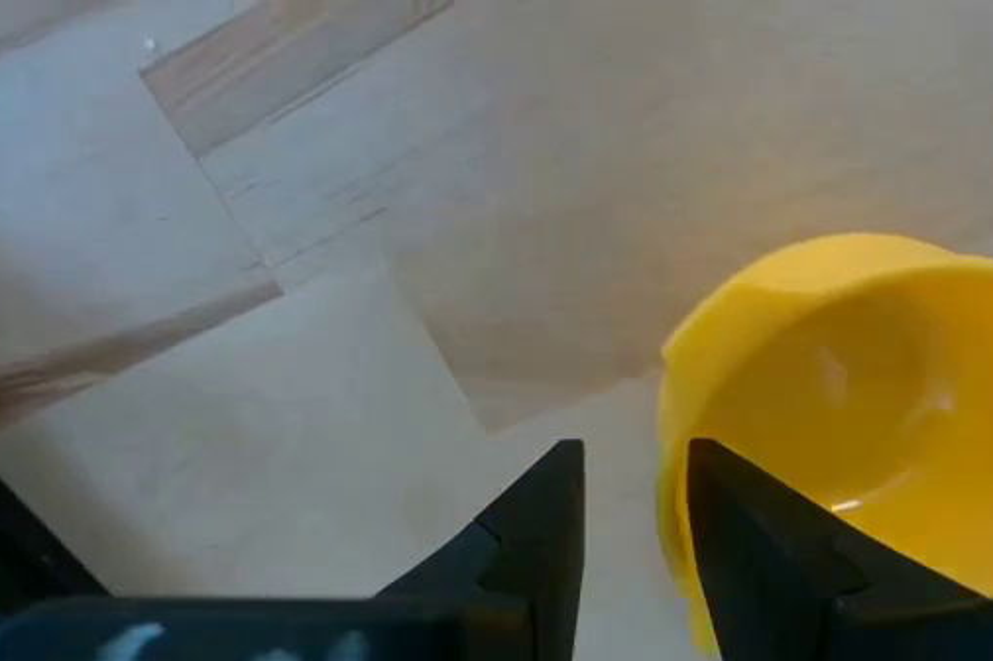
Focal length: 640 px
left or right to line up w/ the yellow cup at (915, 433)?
right

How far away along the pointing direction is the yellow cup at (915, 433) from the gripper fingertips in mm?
around 20 mm

